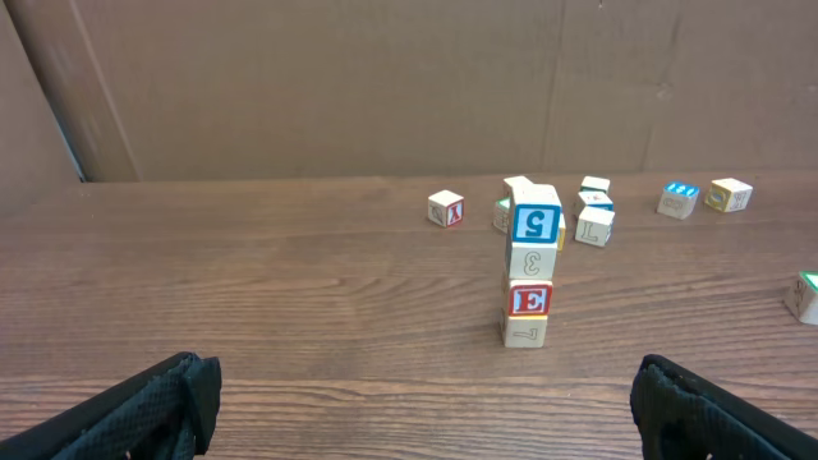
Left/right direction to push the white cube at (594,184) to the J-marked cube at (444,202): left.
In the image, the stray cube at (680,193) is, relative to the J-marked cube at (444,202), on the right.
